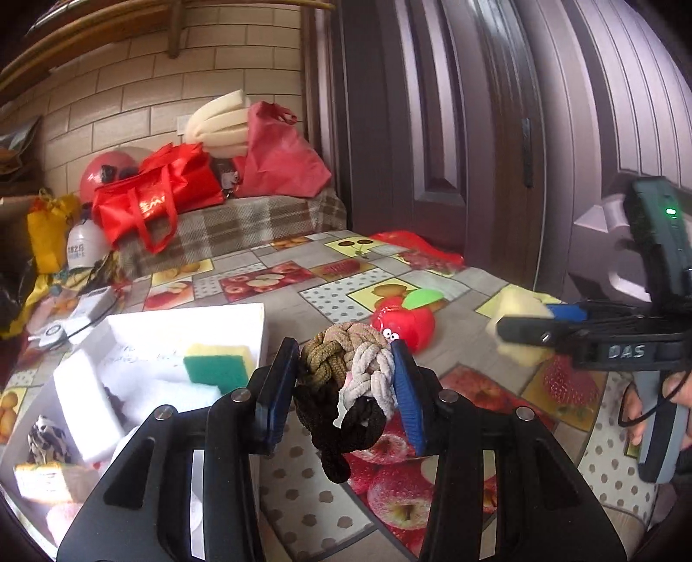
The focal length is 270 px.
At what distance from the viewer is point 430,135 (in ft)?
2.386

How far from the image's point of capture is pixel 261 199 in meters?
0.743

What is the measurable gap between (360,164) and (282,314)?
682mm

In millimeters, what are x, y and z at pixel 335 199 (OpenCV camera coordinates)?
(-21, -270, 837)

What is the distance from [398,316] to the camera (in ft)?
0.843

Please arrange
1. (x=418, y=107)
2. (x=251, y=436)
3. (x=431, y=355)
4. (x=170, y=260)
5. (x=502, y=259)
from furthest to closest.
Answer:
1. (x=418, y=107)
2. (x=170, y=260)
3. (x=502, y=259)
4. (x=431, y=355)
5. (x=251, y=436)

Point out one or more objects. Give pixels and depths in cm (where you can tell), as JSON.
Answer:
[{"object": "red apple toy", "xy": [404, 321], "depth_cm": 25.1}, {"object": "braided rope knot", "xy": [355, 372]}, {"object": "white box", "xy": [181, 333], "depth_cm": 28.0}, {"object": "table", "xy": [303, 497], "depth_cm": 12.8}]

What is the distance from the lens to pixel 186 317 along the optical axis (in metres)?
0.279

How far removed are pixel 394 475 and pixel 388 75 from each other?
1.114 metres

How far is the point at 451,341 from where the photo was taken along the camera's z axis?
276mm

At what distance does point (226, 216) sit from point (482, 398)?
752 millimetres

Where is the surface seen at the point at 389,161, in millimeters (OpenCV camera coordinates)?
(174, -451, 904)

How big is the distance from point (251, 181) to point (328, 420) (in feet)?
2.617

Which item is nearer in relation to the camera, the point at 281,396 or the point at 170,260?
the point at 281,396

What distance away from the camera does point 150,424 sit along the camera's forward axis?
55mm

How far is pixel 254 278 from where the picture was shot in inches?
19.12

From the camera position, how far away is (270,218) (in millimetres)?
764

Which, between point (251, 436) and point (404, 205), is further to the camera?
point (404, 205)
